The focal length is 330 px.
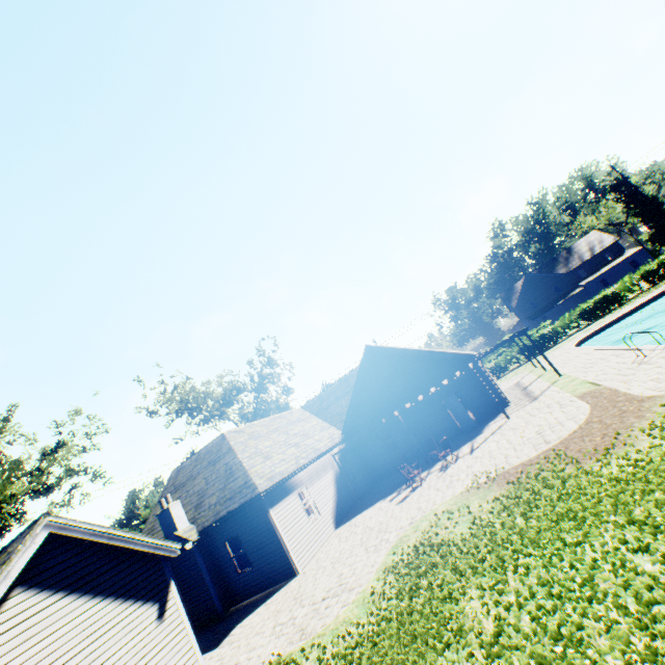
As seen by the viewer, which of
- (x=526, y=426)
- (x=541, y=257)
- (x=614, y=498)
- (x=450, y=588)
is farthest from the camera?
(x=541, y=257)

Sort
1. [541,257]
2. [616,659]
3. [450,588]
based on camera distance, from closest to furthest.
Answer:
[616,659] < [450,588] < [541,257]

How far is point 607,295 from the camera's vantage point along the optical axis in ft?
107

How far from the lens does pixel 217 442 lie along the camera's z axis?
21219 mm

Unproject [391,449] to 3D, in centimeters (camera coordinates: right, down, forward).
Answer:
(478, 953, 2709)

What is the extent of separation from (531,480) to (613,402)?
4375 millimetres

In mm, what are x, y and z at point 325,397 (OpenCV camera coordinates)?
(-585, 5624, 28797)

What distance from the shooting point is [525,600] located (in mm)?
5184

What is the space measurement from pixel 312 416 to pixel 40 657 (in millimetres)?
21247

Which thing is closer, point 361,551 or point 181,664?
point 181,664

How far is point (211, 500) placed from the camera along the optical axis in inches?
648

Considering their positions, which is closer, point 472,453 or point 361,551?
point 361,551

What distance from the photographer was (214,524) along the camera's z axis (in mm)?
14680

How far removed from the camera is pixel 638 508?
18.4 ft

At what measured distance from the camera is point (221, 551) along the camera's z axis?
49.2 ft

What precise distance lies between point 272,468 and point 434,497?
8.00 metres

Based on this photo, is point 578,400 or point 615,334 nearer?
point 578,400

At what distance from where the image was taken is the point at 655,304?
25.3 m

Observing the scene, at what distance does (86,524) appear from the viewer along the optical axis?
333 inches

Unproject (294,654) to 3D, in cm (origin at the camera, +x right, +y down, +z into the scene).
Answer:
(-89, 756, 782)

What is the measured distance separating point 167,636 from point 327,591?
4.41 metres

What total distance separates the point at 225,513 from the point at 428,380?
13631mm

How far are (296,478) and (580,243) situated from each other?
7679 cm
